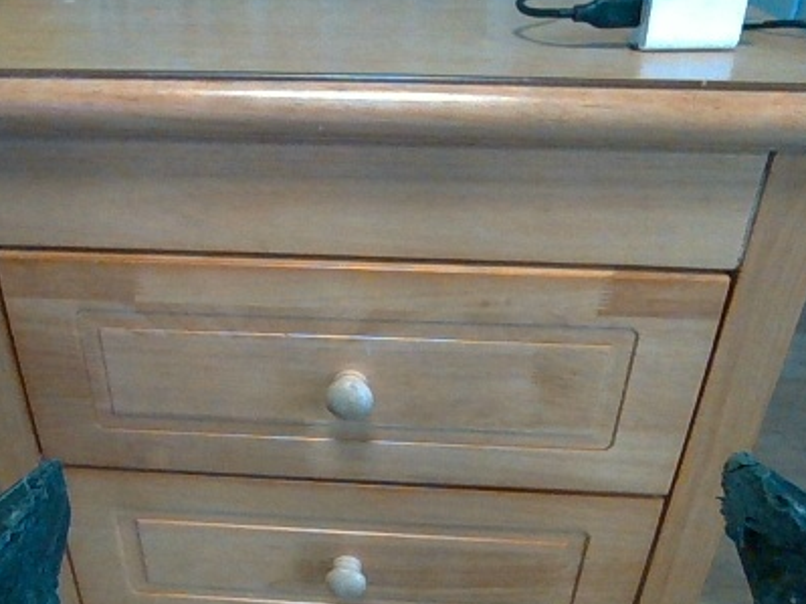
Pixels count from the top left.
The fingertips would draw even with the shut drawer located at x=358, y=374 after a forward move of 279 millimeters.
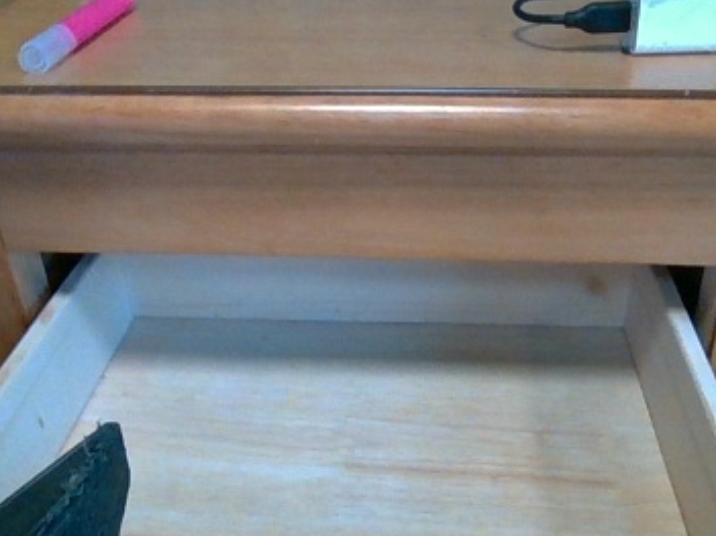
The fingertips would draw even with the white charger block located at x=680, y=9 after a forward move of 319 millimeters.
